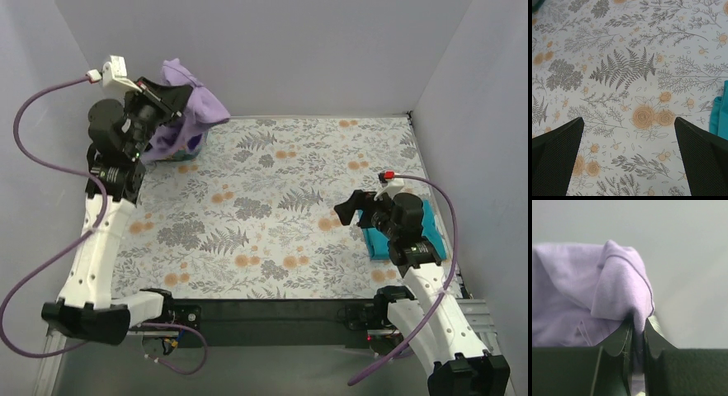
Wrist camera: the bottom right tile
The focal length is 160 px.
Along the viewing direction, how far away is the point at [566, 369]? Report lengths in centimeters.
It's roughly 3.1 centimeters from the lens.

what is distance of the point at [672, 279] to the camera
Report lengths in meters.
Its depth is about 0.766 meters.

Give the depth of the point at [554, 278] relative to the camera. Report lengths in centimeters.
The camera is 16.2 centimeters from the point at [554, 278].

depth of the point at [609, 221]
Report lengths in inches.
Around 19.7 inches.

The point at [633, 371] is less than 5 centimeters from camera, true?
No

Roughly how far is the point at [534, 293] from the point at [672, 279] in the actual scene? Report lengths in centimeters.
approx 67.2 centimeters

